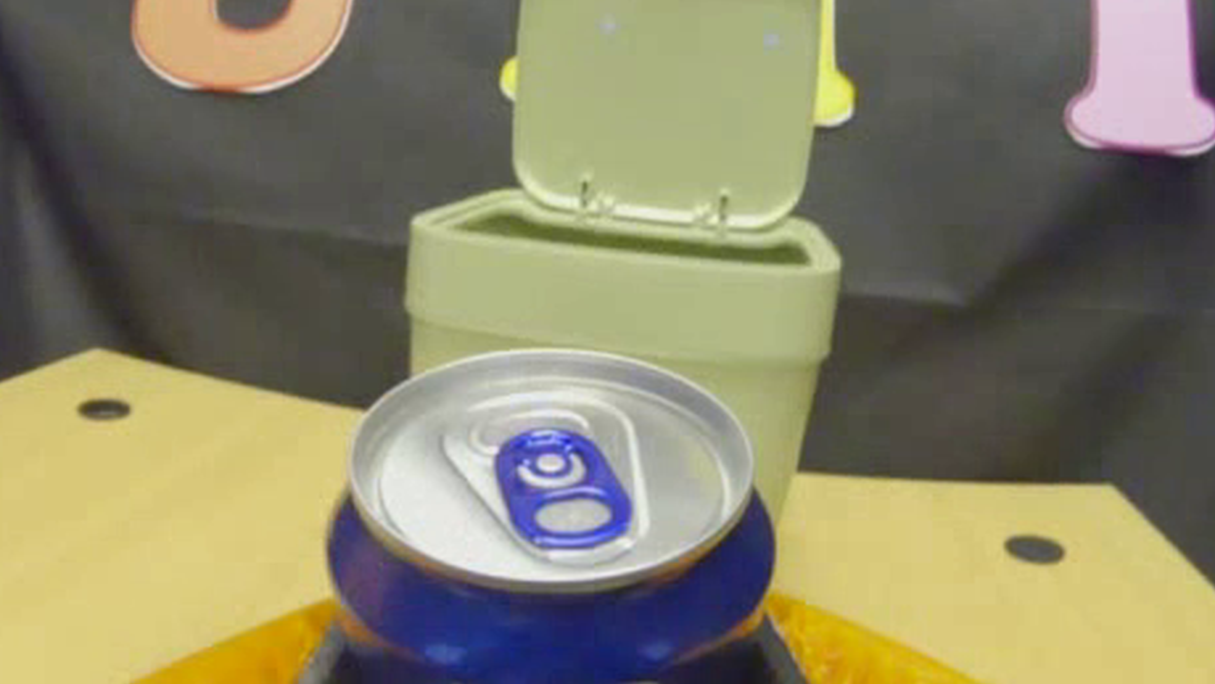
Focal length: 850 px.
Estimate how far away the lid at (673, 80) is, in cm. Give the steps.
True size ≈ 18.8 cm
Opposite edges: (518, 69), (813, 90)
Size in the image = sqrt((813 - 518)^2 + (90 - 69)^2) = 296 px
Depth = focal length * true size / size in the image = 850 * 18.8 / 296 = 54.0 cm
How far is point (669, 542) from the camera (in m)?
0.097
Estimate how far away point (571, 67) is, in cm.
53.2
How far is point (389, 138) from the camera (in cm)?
85.4
